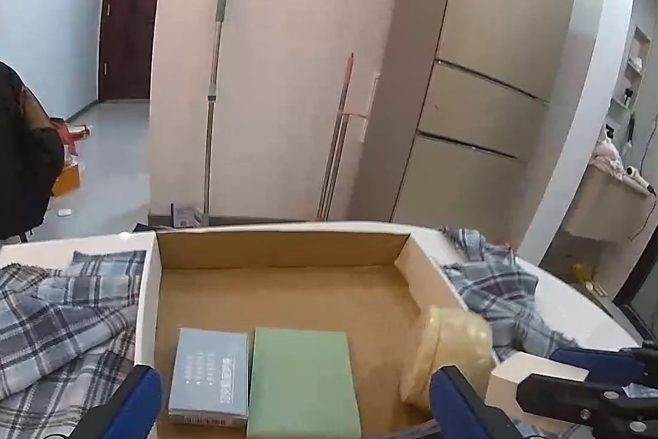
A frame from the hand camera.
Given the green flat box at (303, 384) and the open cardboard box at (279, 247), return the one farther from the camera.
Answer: the open cardboard box
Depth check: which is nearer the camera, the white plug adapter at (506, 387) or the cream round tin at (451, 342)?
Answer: the white plug adapter
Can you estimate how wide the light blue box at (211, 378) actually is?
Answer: approximately 4.6 centimetres
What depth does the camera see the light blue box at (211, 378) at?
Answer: approximately 20.9 centimetres
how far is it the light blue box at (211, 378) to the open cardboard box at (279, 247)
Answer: approximately 14.1 centimetres
